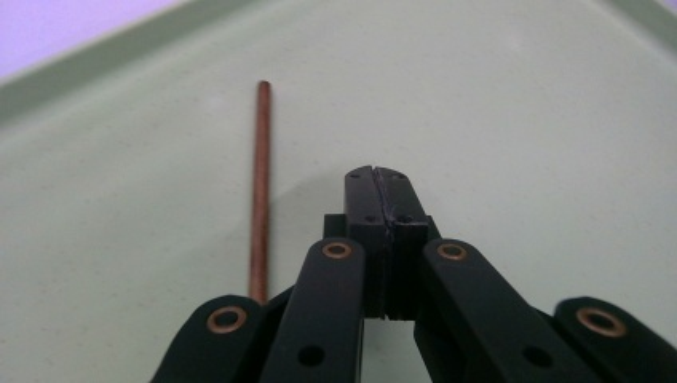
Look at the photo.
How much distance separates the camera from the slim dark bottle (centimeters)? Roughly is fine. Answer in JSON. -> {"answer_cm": null}
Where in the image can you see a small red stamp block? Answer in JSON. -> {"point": null}
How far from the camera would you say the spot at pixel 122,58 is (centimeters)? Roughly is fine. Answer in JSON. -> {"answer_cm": 12}
